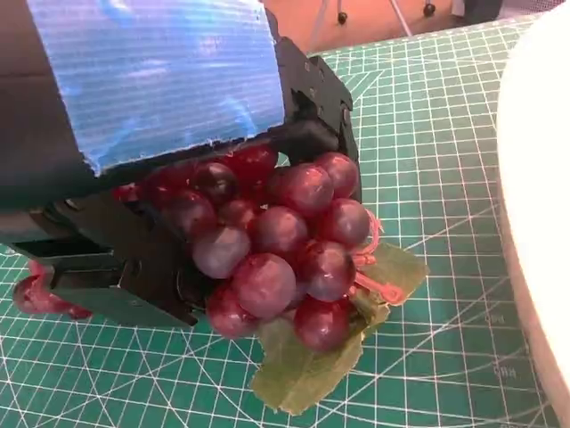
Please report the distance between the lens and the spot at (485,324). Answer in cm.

12.0 cm

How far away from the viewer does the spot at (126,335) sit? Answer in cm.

16.5 cm

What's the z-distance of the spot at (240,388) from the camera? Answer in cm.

13.3 cm

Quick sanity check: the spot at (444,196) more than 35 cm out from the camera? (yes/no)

no

